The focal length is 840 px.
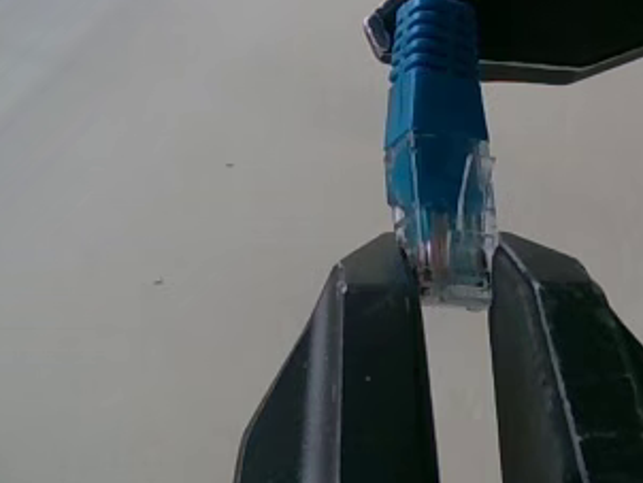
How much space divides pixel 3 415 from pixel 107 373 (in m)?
0.028

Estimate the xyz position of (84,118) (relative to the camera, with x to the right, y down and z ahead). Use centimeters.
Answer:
(-8.8, -4.6, 31.8)

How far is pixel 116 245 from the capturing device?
268 mm

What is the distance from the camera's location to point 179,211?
27.9cm

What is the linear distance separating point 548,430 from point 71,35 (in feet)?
1.116

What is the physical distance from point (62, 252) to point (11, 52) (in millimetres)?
128

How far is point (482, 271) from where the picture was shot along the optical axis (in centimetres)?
9.1

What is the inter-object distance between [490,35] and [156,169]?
0.197m

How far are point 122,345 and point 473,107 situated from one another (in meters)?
0.163

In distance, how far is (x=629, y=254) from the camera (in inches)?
10.84

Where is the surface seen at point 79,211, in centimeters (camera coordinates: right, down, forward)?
(-7.8, -1.0, 27.9)

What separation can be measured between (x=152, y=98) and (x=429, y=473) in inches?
11.26

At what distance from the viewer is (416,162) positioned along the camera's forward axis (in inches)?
3.81

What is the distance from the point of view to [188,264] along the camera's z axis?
26.2 cm

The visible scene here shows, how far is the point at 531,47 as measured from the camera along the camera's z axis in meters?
0.117

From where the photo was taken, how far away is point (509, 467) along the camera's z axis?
0.078 metres

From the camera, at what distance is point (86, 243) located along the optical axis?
0.880 feet

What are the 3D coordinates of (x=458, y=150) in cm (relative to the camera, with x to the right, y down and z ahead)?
(1.6, -1.1, 9.7)
